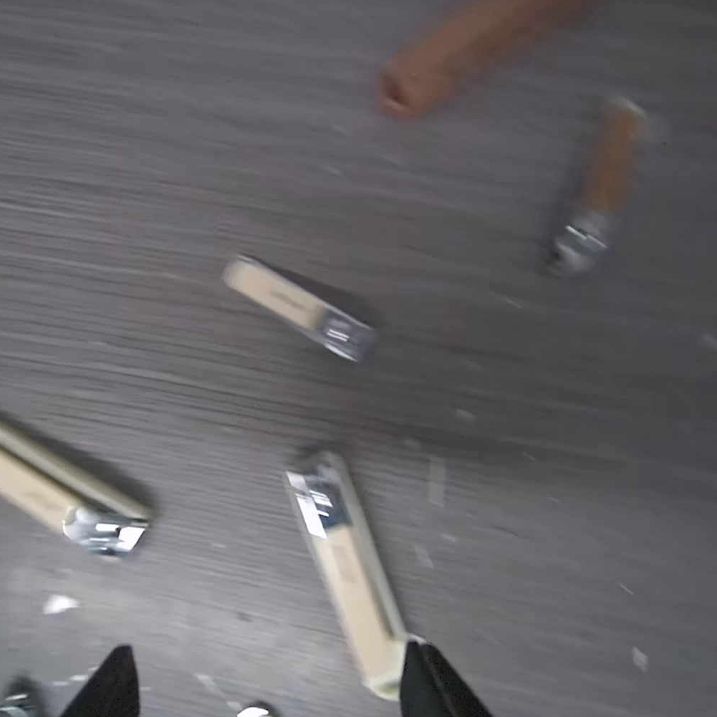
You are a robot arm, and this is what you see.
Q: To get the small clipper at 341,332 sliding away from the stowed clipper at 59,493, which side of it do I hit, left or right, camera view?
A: left
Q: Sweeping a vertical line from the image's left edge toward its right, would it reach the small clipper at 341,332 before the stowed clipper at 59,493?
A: no
